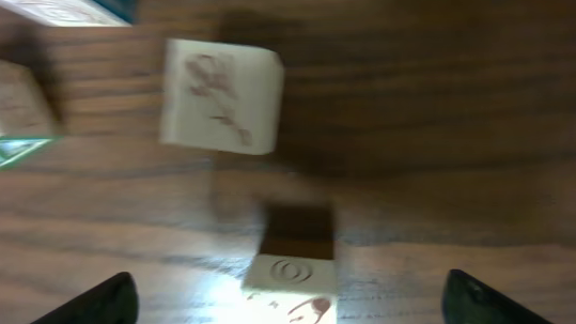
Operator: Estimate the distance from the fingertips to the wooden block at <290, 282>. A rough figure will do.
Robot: 0.02 metres
